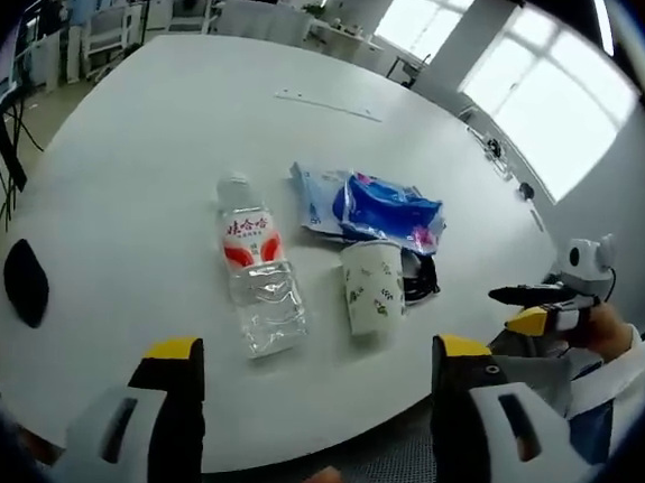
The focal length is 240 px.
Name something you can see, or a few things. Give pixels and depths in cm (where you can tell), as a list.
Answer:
- crinkled blue-and-clear plastic packet [372,207]
- red-and-white label [251,240]: 17.6 cm

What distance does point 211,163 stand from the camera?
0.269m

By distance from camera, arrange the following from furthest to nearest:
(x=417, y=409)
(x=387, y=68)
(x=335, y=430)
(x=387, y=68) → (x=417, y=409) → (x=335, y=430)

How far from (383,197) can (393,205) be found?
0.052 ft

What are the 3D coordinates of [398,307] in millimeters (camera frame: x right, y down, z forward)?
(68, 59, 199)

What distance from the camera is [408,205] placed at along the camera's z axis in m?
0.279

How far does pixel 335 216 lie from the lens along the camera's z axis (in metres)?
0.273

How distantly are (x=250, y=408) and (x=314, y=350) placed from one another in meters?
0.082

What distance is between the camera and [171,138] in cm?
26.2

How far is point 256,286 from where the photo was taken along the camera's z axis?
168 millimetres

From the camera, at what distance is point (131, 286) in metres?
0.161

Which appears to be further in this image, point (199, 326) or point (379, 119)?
point (379, 119)

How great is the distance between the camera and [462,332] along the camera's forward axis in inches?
11.49

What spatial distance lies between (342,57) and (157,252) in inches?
145.88

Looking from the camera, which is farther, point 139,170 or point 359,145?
point 359,145

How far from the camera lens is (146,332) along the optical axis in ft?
0.490

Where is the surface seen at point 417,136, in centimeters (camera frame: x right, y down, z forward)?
(28.8, -31.5, 62.0)

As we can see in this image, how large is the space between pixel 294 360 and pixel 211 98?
44.0 centimetres
